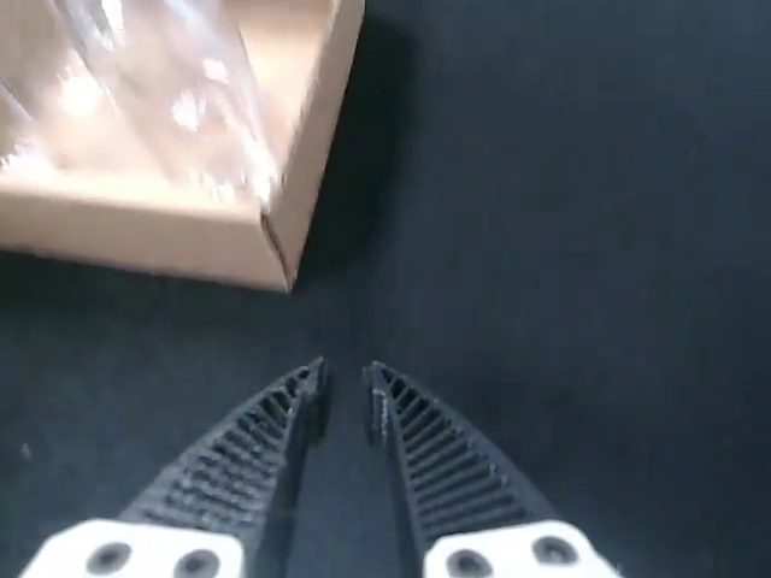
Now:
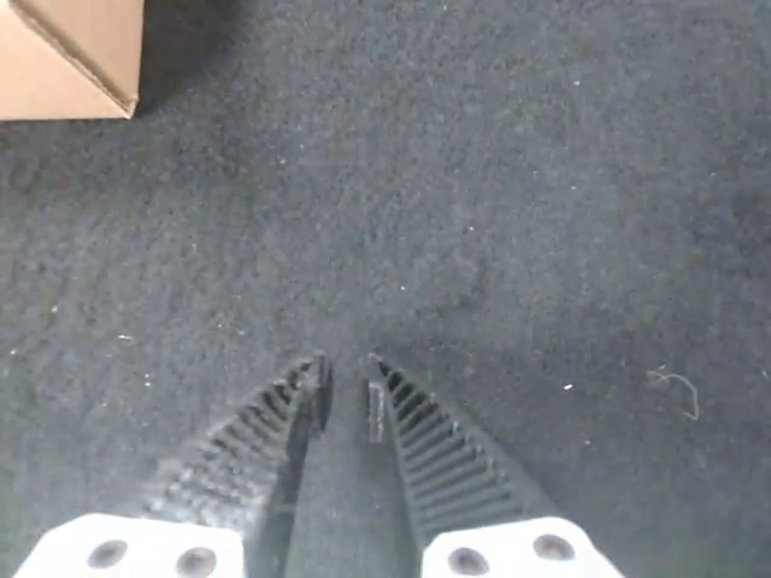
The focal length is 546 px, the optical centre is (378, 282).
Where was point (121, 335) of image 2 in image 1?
hidden
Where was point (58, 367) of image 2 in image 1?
hidden
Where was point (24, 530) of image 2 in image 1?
out of view
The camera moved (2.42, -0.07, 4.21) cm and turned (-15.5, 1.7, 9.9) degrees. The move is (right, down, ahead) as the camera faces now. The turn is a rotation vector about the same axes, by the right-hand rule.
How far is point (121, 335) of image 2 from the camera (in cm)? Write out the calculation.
Match in image 1: hidden, so can't triangulate
Estimated depth ≈ 13.3 cm
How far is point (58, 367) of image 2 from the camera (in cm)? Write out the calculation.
Match in image 1: hidden, so can't triangulate
Estimated depth ≈ 13.4 cm
